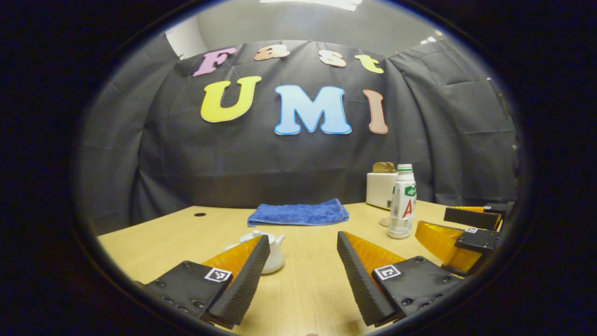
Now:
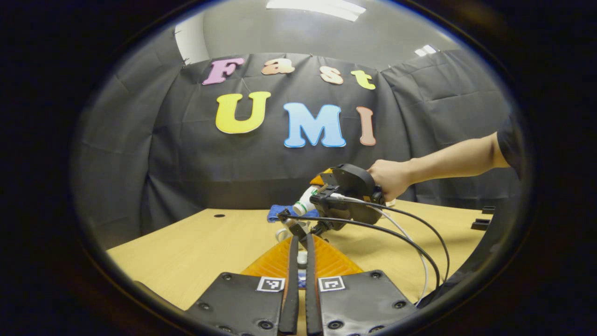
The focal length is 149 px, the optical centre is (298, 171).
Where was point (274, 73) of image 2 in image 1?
[267, 58]
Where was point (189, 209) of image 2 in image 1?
[176, 206]
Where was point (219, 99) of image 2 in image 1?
[206, 88]
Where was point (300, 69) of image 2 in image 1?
[296, 53]
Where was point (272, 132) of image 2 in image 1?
[261, 119]
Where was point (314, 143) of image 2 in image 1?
[312, 129]
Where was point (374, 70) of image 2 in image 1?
[381, 56]
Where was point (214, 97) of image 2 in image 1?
[202, 87]
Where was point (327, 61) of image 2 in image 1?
[328, 46]
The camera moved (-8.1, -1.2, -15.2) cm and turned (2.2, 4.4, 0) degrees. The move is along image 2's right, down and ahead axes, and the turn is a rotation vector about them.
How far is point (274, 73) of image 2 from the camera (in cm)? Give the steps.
In image 1: (267, 58)
Lens distortion: too large to triangulate
Depth by eye ≈ 87.4 cm
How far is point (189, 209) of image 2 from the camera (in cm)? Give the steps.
In image 1: (176, 206)
Lens distortion: too large to triangulate
Depth by eye ≈ 70.3 cm
